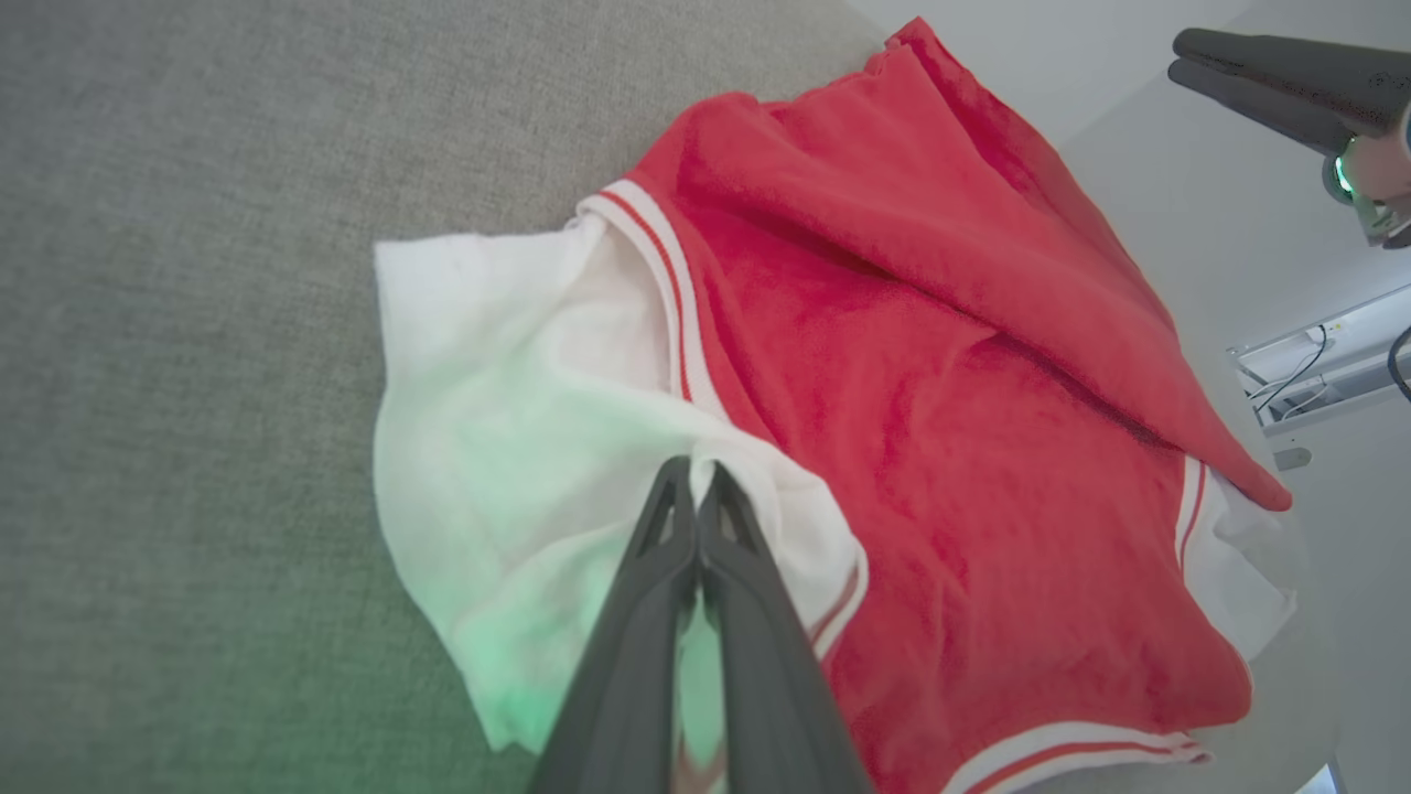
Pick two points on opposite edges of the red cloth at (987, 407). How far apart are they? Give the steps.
Real size ≈ 25.5 cm
Opposite edges: (854, 75), (1114, 724)
Apparent size = √((1114 - 854)² + (724 - 75)²) = 699 px
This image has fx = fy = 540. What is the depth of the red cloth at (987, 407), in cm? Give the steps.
Distance from the camera = focal length × real size / apparent size = 540 × 25.5 / 699 = 19.7 cm
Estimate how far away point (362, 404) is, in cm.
10.6
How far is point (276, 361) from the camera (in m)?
0.10
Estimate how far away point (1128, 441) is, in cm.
24.1
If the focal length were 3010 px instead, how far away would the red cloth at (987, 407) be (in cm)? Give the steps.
Distance from the camera = focal length × real size / apparent size = 3010 × 25.5 / 699 = 109.8 cm
